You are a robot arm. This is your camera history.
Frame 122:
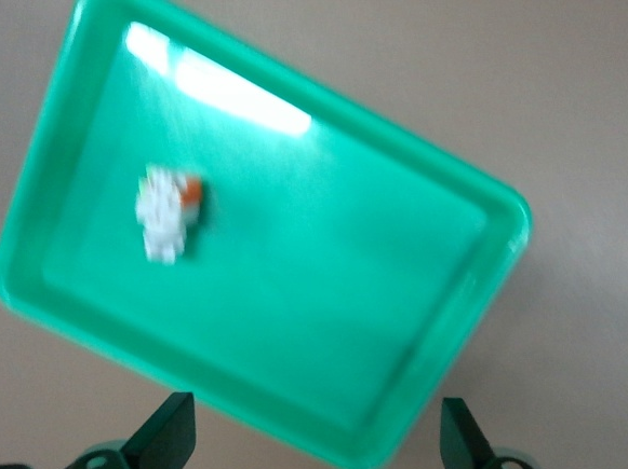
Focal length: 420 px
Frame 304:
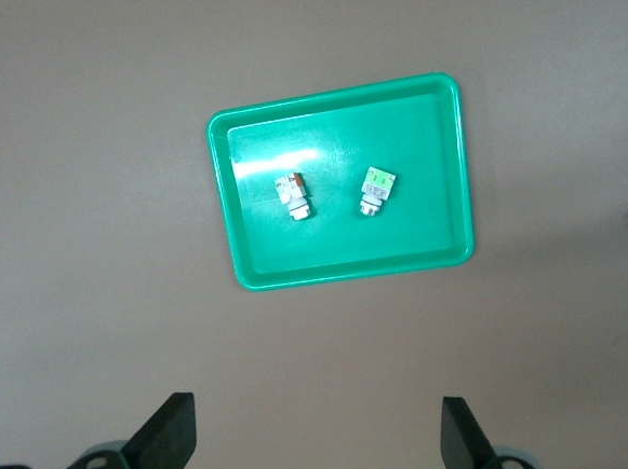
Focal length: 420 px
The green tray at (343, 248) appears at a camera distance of 60.9 centimeters.
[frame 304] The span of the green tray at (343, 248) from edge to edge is 34.0 centimeters.
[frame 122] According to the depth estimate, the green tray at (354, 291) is 32.8 centimeters from the camera.
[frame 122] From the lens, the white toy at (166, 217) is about 28.2 centimeters away.
